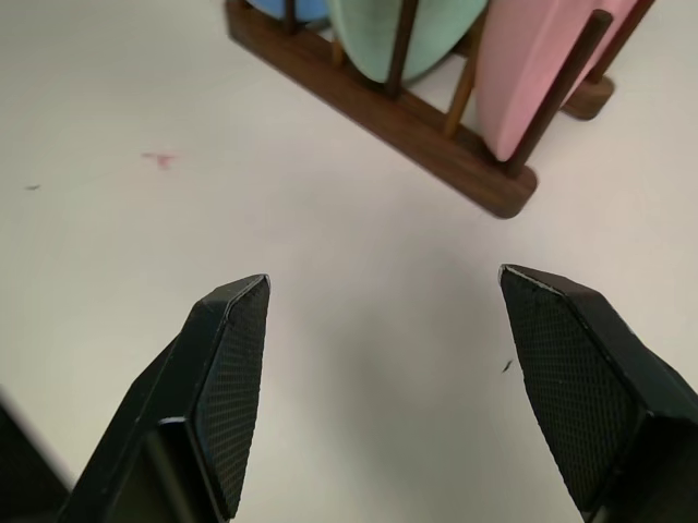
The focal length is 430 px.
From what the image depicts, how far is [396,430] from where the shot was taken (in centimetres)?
16.1

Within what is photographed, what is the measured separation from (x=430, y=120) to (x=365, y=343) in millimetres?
122

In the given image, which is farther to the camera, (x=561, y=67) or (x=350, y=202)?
(x=350, y=202)

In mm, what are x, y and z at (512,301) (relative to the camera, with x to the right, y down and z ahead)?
(39, 9, 98)

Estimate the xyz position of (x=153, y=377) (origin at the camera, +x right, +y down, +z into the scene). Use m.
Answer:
(-0.028, 0.017, 0.064)

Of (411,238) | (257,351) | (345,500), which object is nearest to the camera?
(257,351)

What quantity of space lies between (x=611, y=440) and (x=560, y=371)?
1.5 centimetres

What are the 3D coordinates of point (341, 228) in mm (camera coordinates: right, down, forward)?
(-1, -16, 211)

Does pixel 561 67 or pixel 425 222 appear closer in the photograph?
pixel 561 67

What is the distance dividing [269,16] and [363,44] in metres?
0.08

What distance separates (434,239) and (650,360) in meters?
0.15

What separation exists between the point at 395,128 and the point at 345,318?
109 millimetres

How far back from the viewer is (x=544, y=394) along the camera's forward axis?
8.1 cm

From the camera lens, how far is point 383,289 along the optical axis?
0.19 m

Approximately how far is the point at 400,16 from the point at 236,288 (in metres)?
0.17

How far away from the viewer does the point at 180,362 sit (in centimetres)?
6.4

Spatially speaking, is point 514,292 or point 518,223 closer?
point 514,292

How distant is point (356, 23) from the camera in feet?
0.68

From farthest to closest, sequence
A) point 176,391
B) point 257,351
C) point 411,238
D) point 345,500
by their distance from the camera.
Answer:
point 411,238
point 345,500
point 257,351
point 176,391

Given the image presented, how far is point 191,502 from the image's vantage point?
0.06 metres

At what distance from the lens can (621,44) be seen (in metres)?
0.23

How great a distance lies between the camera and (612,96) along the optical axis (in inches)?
10.80

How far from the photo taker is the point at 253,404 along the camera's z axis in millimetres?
84
